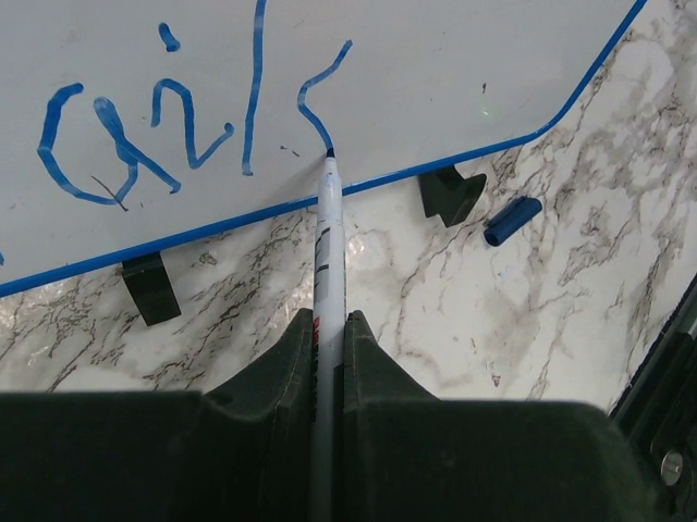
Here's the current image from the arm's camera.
Query: Which is farther from the spot the photo was taken from, pixel <411, 318> or pixel <296, 284>?
Result: pixel <411, 318>
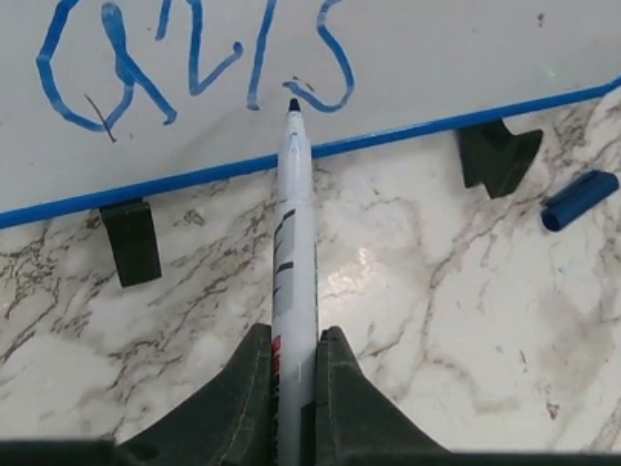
Query: Which is farther from the spot the photo was taken from, pixel <382, 262> or pixel <292, 123>?
Result: pixel <382, 262>
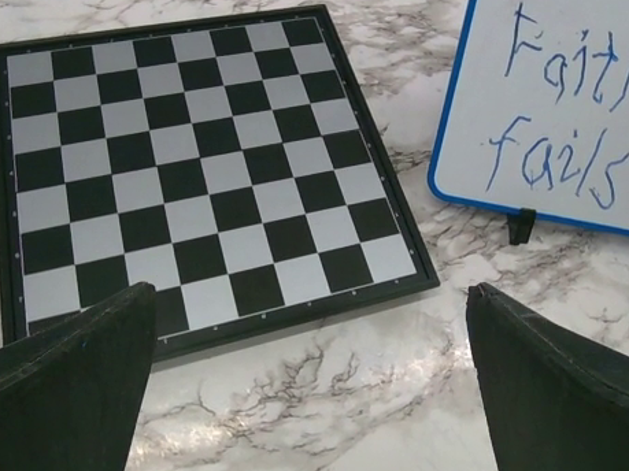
Query: Which is farther from the spot the photo was taken from, pixel <184, 107> or pixel <488, 4>?
Result: pixel <184, 107>
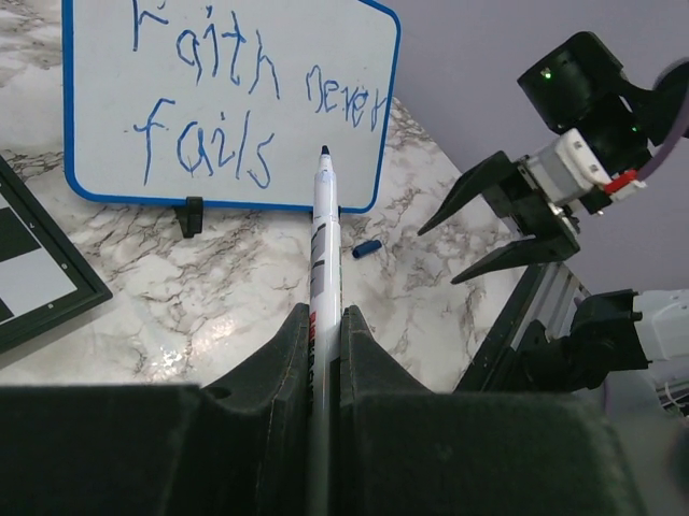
Query: Which is farther from the spot the photo was taken from, pixel <321, 289> or pixel <66, 55>?
Result: pixel <66, 55>
